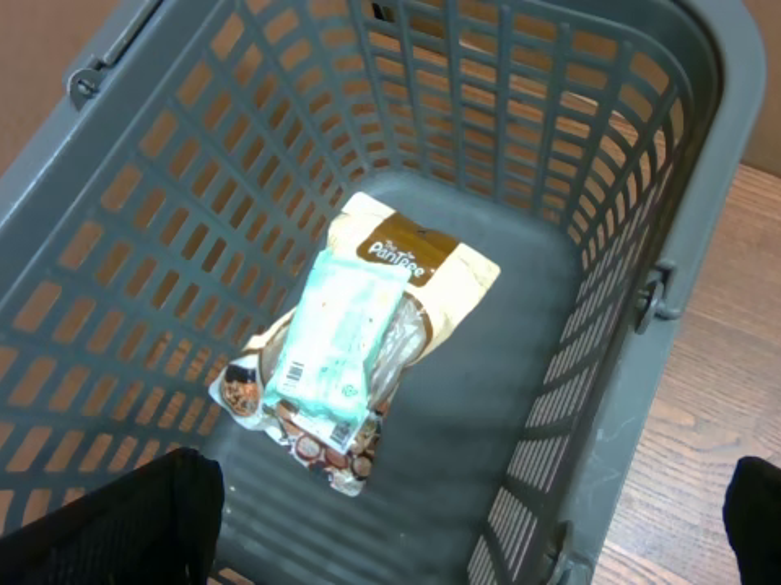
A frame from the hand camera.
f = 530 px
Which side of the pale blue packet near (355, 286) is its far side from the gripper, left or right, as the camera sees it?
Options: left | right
left
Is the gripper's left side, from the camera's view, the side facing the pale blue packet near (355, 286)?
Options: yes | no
yes
